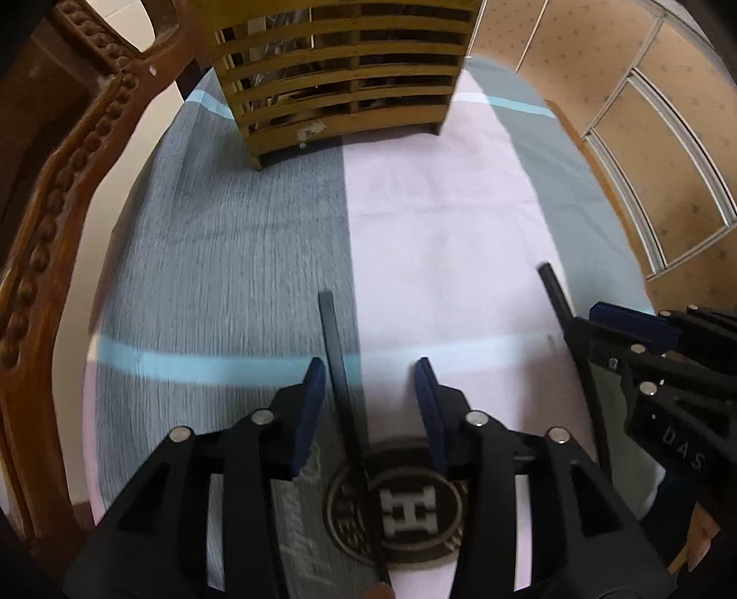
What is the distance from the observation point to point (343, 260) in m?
0.149

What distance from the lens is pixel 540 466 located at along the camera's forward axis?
0.200 feet

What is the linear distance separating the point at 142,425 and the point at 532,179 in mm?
290

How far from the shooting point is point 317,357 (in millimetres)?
121

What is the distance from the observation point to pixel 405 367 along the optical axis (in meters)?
0.129

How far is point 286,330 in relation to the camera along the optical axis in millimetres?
135

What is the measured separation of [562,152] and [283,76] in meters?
0.220

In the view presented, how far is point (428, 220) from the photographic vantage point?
0.514 ft

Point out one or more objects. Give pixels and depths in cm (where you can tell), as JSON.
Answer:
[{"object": "round brown logo", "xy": [406, 507], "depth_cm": 10.5}, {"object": "carved wooden chair", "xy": [55, 221]}, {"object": "slatted wooden utensil holder", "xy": [346, 79], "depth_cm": 12.2}]

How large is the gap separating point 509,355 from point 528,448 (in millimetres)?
69

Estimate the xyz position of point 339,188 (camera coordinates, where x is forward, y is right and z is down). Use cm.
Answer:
(16.4, -1.7, -6.4)

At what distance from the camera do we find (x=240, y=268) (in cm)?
14.4

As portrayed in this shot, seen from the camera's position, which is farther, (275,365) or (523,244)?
(523,244)

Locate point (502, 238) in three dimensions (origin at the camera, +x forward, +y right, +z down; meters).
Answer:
(0.154, 0.080, -0.033)

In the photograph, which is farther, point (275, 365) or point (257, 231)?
point (257, 231)

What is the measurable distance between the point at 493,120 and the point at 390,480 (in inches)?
10.13

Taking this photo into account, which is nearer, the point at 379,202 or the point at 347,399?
the point at 347,399

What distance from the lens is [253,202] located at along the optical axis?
0.159m
